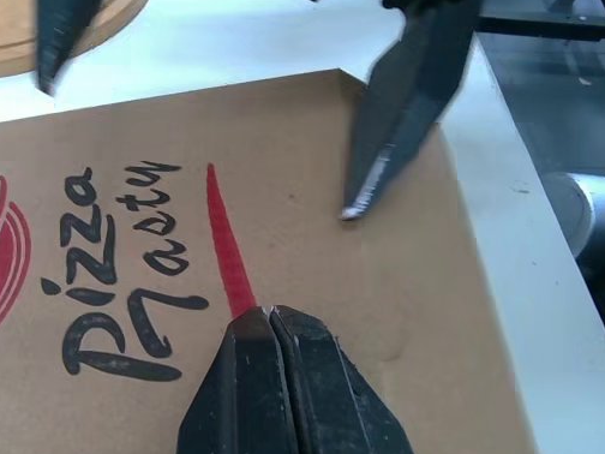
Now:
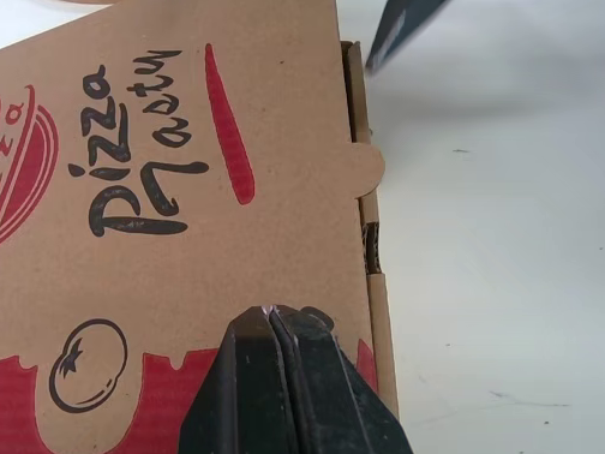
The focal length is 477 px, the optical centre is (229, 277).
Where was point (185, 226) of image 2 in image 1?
[178, 373]
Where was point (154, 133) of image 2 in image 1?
[145, 255]
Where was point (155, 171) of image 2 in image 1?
[145, 300]
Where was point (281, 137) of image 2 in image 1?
[291, 278]
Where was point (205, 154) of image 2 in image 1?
[205, 288]
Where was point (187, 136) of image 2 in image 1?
[184, 263]
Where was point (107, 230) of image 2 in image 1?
[83, 367]
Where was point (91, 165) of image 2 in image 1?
[69, 283]
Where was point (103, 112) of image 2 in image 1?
[87, 221]
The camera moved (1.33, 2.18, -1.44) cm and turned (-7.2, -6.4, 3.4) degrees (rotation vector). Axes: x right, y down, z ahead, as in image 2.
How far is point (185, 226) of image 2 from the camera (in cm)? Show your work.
Match in image 1: (178, 373)
Lens distortion: small
Without the rotation = (178, 373) rotated by (7.2, 6.4, -3.4) degrees = (236, 313)
Shift in y = 313 − 226 = 87 px
Pixels from centre = 313 − 277 = 36 px
Depth = (focal length × move down − pixels from centre × move ahead) ÷ shift = (477 × 2.18 − 36 × (-1.44)) ÷ 87 = (1039.86 − (-51.84)) ÷ 87 = 1091.7 ÷ 87 = 12.5 cm
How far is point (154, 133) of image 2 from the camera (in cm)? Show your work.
Match in image 1: (145, 255)
Lens distortion: small
Without the rotation = (145, 255) rotated by (7.2, 6.4, -3.4) degrees = (195, 198)
Shift in y = 198 − 133 = 65 px
Pixels from centre = 198 − 277 = -79 px
Depth = (focal length × move down − pixels from centre × move ahead) ÷ shift = (477 × 2.18 − (-79) × (-1.44)) ÷ 65 = (1039.86 − 113.76) ÷ 65 = 926.1 ÷ 65 = 14.2 cm
